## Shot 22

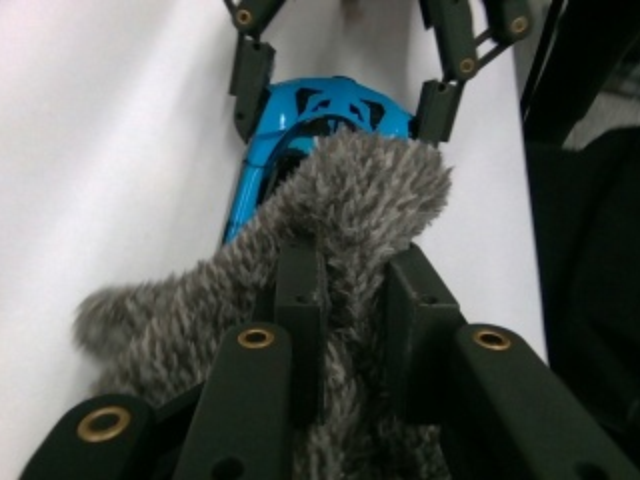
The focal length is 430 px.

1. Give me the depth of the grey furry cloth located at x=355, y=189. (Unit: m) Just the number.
0.095
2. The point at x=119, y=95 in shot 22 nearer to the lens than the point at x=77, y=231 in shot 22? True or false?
False
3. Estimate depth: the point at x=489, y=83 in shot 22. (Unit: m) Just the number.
0.232
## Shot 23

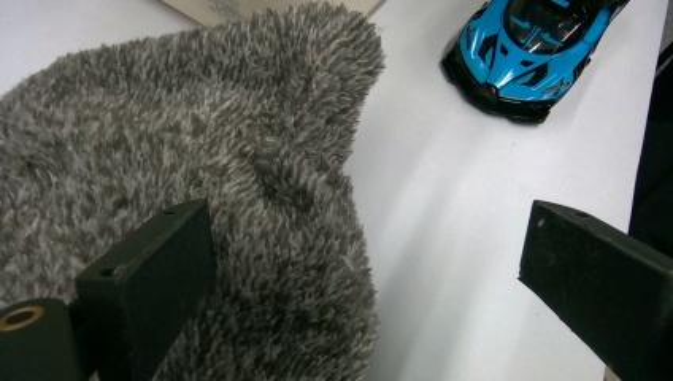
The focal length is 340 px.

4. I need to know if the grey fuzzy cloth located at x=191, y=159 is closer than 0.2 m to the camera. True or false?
True
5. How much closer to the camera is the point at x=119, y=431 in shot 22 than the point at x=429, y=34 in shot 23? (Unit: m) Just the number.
0.169
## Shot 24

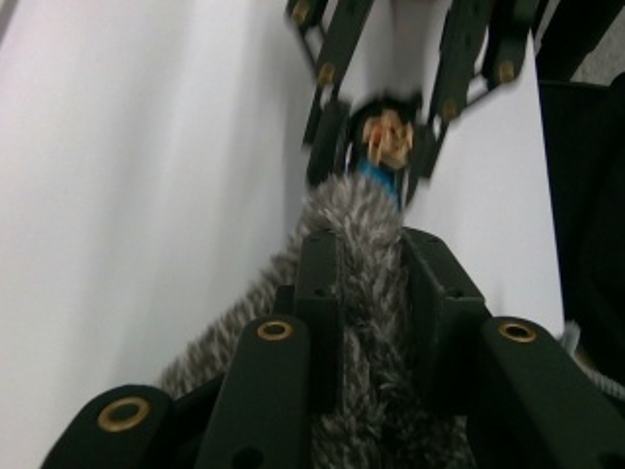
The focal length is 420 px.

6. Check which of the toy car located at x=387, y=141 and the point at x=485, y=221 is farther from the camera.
point at x=485, y=221
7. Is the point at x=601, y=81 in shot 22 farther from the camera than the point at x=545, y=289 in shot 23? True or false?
True
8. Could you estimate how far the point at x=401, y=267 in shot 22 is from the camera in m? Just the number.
0.089
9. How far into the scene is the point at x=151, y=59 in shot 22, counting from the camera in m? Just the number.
0.214
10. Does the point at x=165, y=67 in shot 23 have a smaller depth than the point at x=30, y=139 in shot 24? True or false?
True
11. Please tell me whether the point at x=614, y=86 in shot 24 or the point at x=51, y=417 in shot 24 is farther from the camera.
point at x=614, y=86 in shot 24
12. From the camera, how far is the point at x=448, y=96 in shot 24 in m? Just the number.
0.153
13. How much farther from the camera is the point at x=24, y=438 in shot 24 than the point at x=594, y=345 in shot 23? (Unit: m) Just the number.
0.102
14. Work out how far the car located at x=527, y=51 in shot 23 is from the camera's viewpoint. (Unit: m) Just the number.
0.191
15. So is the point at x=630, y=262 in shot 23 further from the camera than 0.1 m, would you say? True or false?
False
